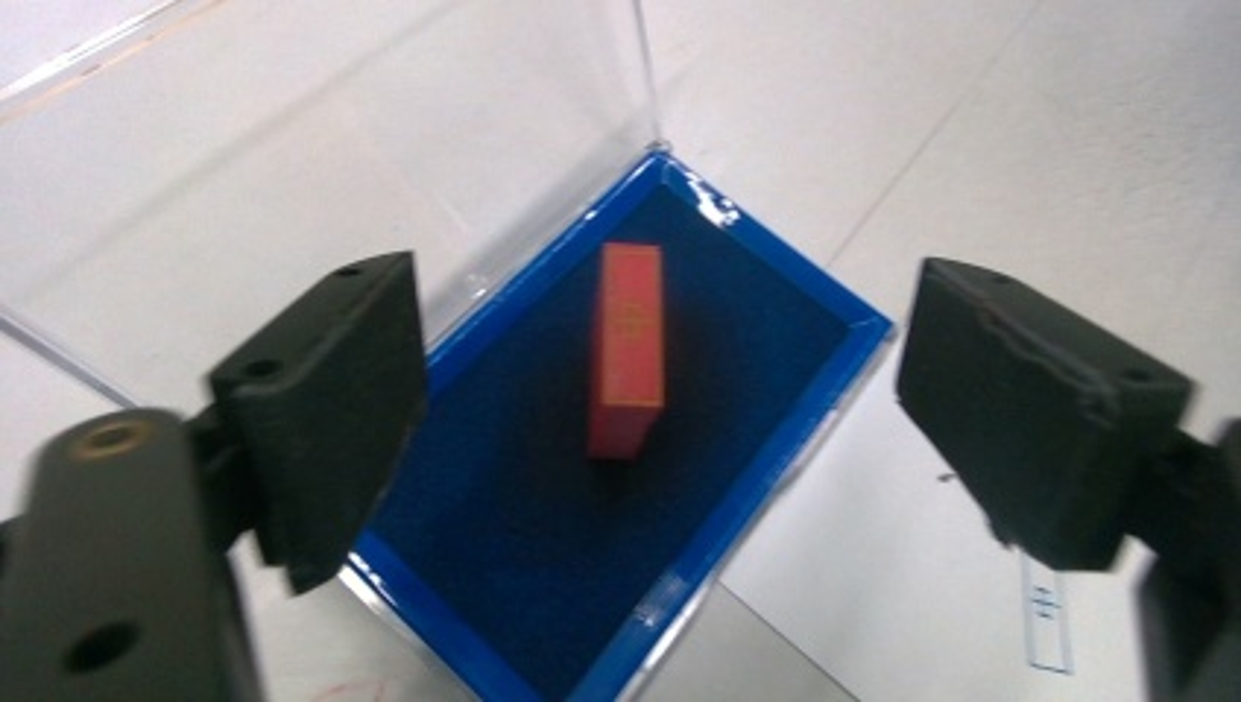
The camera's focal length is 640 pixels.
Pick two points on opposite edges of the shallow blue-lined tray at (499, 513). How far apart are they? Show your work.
Real span ~ 13.2 cm
Edge pixels: (432, 649), (751, 218)
Apparent span = sqrt((751 - 432)**2 + (649 - 218)**2) = 536 px
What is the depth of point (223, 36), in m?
0.201
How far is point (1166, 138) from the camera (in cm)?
23.0
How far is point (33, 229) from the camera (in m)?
0.171
